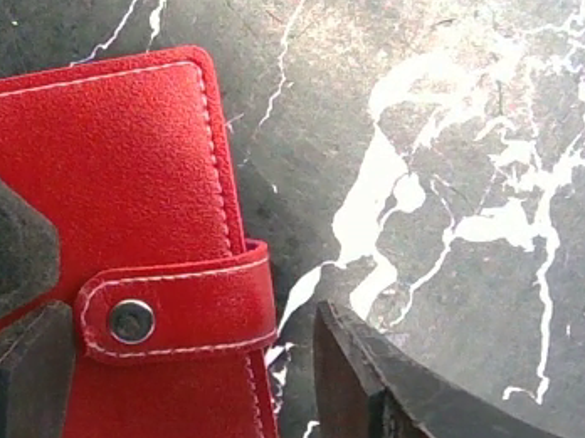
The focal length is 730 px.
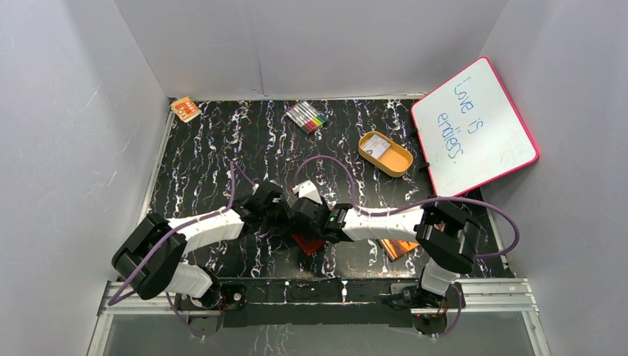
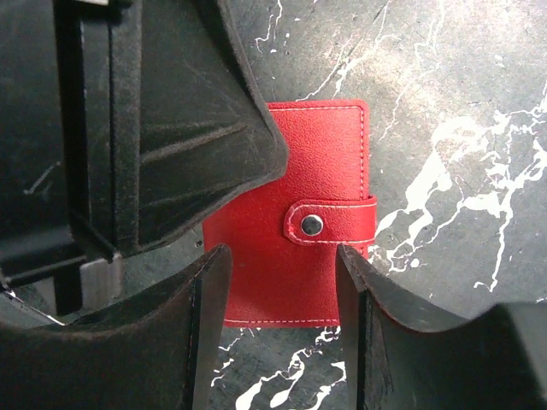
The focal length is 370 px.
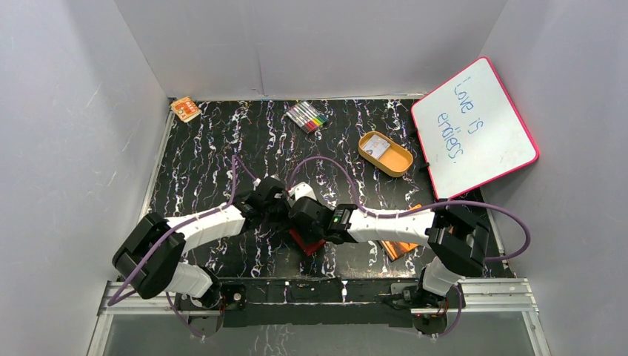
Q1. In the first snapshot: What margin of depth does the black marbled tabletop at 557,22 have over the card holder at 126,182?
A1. 0.024 meters

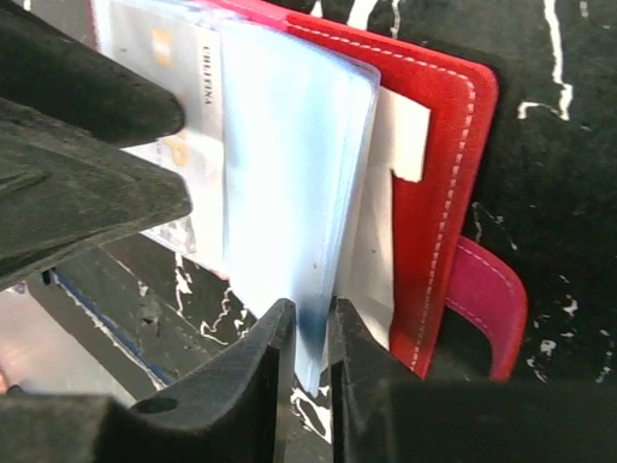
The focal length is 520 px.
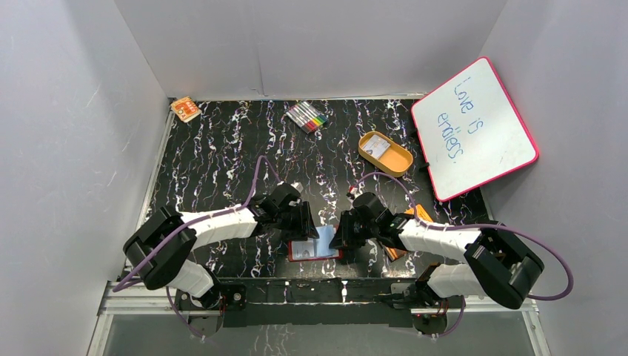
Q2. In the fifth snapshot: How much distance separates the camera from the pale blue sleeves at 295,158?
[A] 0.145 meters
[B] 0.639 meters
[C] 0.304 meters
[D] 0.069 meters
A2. A

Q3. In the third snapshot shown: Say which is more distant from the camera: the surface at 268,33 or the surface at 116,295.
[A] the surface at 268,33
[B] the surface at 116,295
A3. A

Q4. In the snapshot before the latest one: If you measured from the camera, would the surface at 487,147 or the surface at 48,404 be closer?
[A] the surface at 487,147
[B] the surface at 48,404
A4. B

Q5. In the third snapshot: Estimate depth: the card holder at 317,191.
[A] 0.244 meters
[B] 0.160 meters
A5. B

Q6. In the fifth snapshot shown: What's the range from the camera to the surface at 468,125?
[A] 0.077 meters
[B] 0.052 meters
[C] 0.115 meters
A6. C

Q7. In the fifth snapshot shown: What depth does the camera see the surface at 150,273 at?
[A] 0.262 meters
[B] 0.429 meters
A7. A

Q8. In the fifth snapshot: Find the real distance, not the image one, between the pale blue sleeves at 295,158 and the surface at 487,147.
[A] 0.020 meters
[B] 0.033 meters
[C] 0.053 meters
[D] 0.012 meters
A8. C

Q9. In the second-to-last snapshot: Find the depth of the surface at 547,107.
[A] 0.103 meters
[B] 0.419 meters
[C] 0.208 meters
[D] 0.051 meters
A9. A

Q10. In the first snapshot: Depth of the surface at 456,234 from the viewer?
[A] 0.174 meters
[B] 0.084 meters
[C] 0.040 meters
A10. A

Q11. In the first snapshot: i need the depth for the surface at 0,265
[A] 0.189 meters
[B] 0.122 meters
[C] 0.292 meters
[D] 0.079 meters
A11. B

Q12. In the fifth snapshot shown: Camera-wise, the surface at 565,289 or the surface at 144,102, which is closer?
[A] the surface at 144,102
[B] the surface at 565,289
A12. B

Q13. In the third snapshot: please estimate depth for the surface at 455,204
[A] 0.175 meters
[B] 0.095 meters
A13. A

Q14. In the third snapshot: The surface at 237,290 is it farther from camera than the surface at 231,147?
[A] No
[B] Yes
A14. B

